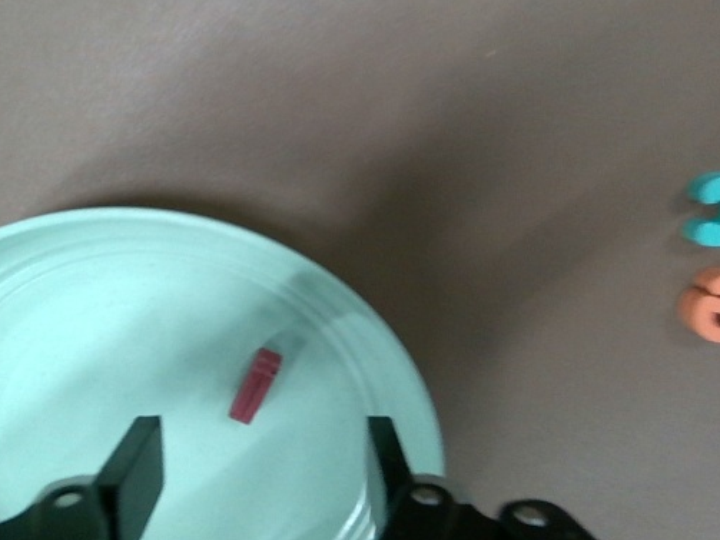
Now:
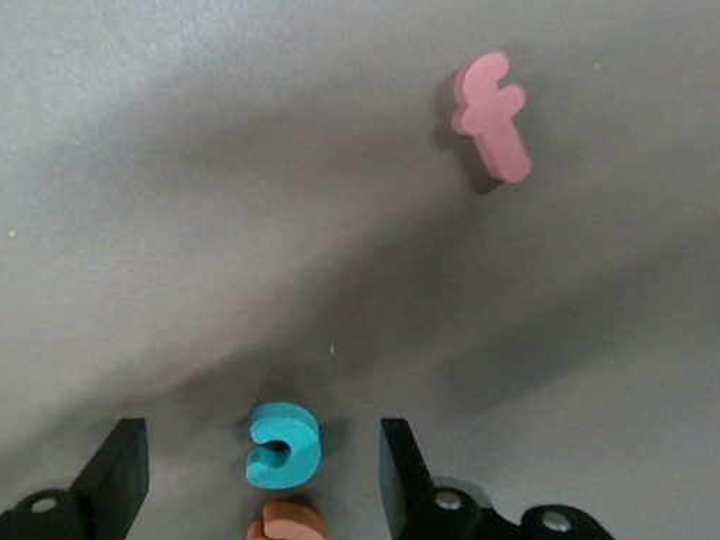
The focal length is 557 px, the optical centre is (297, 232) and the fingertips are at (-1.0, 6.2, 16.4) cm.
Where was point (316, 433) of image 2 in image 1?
out of view
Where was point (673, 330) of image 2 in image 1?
out of view
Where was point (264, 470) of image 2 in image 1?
[712, 228]
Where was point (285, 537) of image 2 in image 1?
out of view
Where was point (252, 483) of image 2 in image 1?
[699, 242]
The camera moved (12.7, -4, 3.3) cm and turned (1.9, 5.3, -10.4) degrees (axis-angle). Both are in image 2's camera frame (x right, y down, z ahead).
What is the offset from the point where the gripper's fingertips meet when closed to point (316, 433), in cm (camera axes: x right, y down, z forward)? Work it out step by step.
Match in image 1: out of view, so can't triangulate
Depth by eye ≈ 15.9 cm
Right of the camera = (x - centre x) × depth / focal length = (316 - 297) × 15.9 / 557 = 0.5 cm
Down from the camera = (y - centre y) × depth / focal length = (433 - 232) × 15.9 / 557 = 5.7 cm
Offset = (right, down, depth) - fingertips = (0.5, 5.7, 15.9) - (-1.0, 6.2, 16.4) = (1.5, -0.5, -0.5) cm
Is that point where the fingertips would close? yes
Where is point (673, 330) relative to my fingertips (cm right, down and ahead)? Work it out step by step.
Match in image 1: out of view, so can't triangulate
Depth by eye ≈ 16.4 cm
Right of the camera = (x - centre x) × depth / focal length = (673 - 297) × 16.4 / 557 = 11.1 cm
Down from the camera = (y - centre y) × depth / focal length = (330 - 232) × 16.4 / 557 = 2.9 cm
Offset = (right, down, depth) - fingertips = (11.1, 2.9, 16.4) - (-1.0, 6.2, 16.4) = (12.1, -3.3, 0.0) cm
Is that point where the fingertips would close? no
